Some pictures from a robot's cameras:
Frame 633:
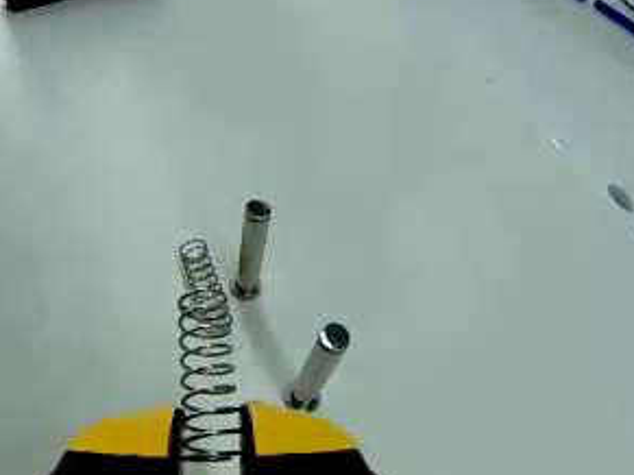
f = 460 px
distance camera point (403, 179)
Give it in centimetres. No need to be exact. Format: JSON {"result_cm": 34}
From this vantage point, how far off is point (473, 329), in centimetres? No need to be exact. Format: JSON {"result_cm": 26}
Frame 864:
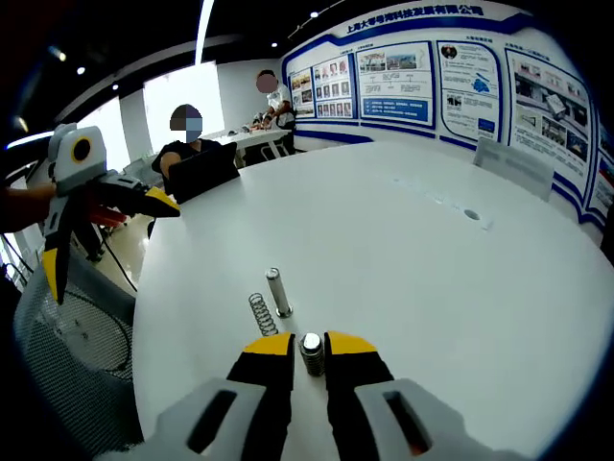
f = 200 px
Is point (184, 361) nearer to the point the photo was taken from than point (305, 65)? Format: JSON {"result": true}
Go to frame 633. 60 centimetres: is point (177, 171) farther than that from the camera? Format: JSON {"result": false}
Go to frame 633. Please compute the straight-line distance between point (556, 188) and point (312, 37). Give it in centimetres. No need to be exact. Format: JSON {"result_cm": 31}
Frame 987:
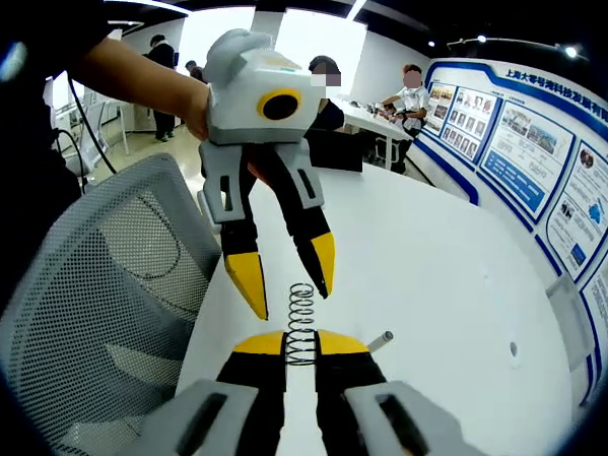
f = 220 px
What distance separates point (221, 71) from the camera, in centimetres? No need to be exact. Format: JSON {"result_cm": 10}
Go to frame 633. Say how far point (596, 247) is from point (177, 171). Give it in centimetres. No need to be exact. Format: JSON {"result_cm": 34}
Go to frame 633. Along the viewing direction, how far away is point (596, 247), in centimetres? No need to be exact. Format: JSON {"result_cm": 34}
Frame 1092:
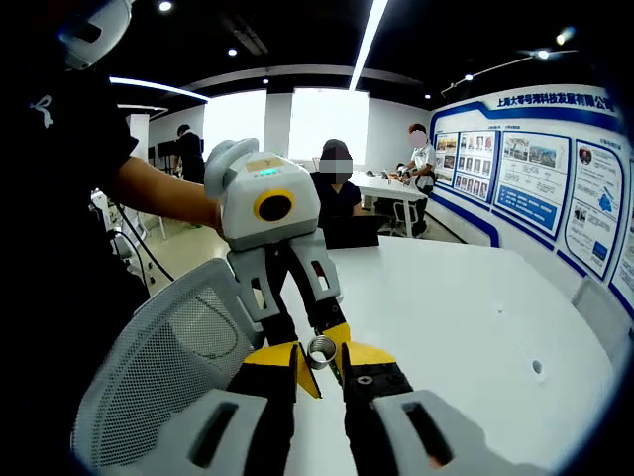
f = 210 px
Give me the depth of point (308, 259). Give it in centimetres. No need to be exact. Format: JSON {"result_cm": 17}
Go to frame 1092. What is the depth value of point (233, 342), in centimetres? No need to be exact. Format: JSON {"result_cm": 31}
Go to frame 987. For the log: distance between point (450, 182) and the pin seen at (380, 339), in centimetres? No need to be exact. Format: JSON {"result_cm": 333}
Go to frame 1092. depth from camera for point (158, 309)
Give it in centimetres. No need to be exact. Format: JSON {"result_cm": 20}
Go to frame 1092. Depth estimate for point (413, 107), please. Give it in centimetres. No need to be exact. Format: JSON {"result_cm": 371}
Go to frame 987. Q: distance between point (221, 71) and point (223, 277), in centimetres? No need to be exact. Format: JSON {"result_cm": 24}
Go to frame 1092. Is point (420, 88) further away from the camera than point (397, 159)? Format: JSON {"result": false}
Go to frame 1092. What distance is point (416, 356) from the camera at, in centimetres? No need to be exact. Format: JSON {"result_cm": 31}
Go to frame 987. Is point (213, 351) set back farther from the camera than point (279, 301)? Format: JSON {"result": false}
